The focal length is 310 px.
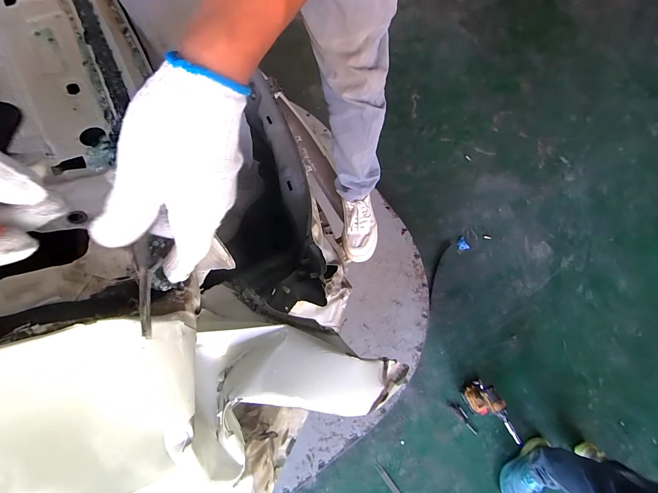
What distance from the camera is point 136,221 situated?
0.216m

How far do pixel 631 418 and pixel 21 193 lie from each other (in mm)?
2096

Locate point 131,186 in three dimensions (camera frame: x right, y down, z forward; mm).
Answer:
(-127, -39, 201)

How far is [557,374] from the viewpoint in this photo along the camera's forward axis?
1385 mm

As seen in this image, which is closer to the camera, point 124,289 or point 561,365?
point 124,289

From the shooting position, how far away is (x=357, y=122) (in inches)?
25.88

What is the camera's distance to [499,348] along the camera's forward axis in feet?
4.758

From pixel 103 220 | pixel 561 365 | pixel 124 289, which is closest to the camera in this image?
pixel 103 220

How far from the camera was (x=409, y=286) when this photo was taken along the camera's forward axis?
4.778 ft

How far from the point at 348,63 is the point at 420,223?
51.55 inches

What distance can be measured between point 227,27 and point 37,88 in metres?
0.315

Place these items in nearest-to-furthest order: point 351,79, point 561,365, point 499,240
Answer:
point 351,79, point 561,365, point 499,240

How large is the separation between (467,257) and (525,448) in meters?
0.854

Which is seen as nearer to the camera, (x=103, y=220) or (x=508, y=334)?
(x=103, y=220)

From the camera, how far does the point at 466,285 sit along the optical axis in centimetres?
160.0

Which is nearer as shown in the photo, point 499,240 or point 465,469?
point 465,469

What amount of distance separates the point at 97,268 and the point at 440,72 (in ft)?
8.117

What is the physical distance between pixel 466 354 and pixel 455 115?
1486 millimetres

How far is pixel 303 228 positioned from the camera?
750 mm

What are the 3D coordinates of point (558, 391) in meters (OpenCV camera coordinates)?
(0.998, 0.629, 1.354)

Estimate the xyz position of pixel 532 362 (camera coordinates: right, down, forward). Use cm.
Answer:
(91.8, 52.2, 140.8)

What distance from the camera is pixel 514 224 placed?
171.2cm

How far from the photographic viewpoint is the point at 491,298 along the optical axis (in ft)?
5.121
